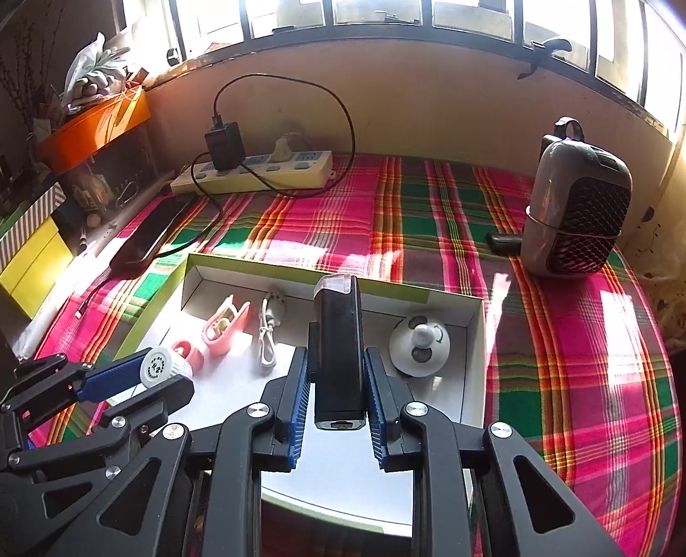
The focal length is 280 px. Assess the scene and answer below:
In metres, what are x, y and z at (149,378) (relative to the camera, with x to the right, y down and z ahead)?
(-0.102, 0.053, 0.116)

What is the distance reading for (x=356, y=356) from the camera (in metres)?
0.10

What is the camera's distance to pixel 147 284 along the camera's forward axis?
0.25 meters

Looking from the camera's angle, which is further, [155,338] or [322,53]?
[322,53]

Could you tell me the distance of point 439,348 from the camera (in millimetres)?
162

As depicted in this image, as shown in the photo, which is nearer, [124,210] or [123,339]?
[123,339]

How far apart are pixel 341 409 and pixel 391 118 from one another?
1.360 ft

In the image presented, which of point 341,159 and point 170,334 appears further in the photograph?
point 341,159

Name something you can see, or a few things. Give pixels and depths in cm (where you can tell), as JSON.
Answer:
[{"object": "white round suction-style knob", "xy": [420, 341], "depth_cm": 16.6}, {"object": "short coiled white cable", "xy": [270, 331]}, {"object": "cream power strip", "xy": [298, 179], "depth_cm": 34.2}, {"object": "clear end cap", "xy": [336, 285]}]

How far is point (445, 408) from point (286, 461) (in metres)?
0.13

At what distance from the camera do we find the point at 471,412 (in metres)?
0.14

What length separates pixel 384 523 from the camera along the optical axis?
0.11 m

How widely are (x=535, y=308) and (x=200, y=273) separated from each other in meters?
0.31

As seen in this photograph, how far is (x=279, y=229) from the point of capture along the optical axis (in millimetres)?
292

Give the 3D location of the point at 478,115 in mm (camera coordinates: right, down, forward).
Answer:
(205, -245, 334)

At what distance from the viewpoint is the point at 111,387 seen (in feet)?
0.35

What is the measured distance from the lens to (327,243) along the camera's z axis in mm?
273

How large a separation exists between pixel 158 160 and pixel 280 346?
20.91 inches
